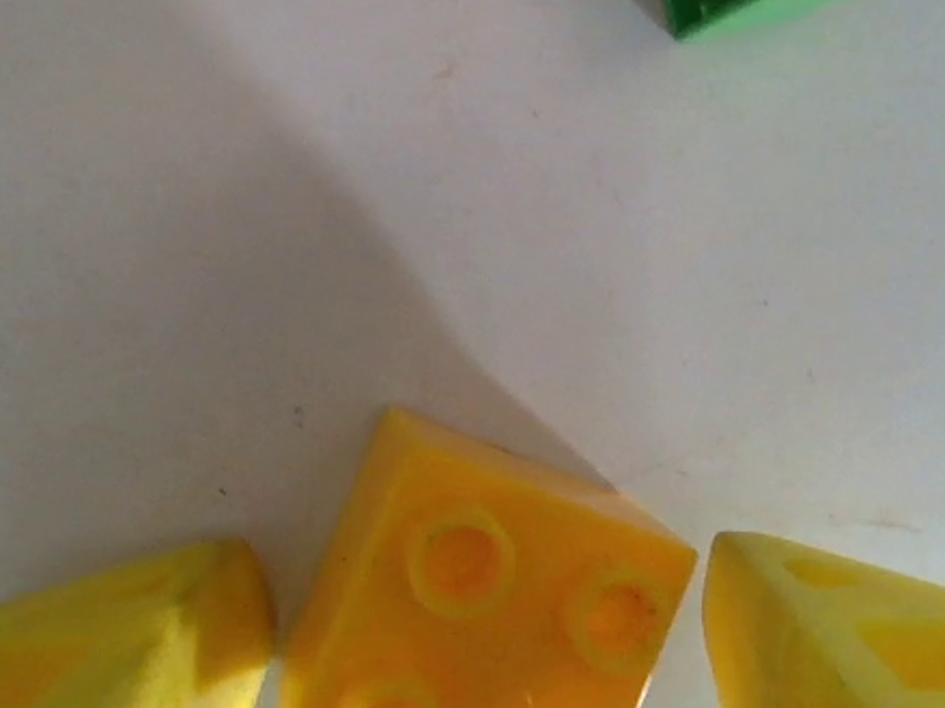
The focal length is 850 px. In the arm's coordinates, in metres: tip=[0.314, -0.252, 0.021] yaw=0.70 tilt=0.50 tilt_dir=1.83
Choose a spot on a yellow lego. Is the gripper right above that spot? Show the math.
Yellow lego: at (481, 631)
Going straight down, the gripper lands at: (473, 578)
Error right in the image: about -0.003 m
Error up in the image: about 0.000 m
Image right, in the arm's axes = (cos(yaw), sin(yaw)) = (cos(0.70), sin(0.70)) = (0.765, 0.644)
Image up, in the arm's axes = (-sin(yaw), cos(yaw)) = (-0.644, 0.765)
Move = error right * image right + error up * image up = -0.003 * (0.765, 0.644) + 0.000 * (-0.644, 0.765) = (-0.002, -0.002) m
Goal = tip + move = (0.314, -0.252) + (-0.002, -0.002) = (0.312, -0.254) m
Length of the move = sqrt((-0.002)^2 + (-0.002)^2) = 0.003 m
Lined up (within 0.02 m)? 0.003 < 0.02, so yes
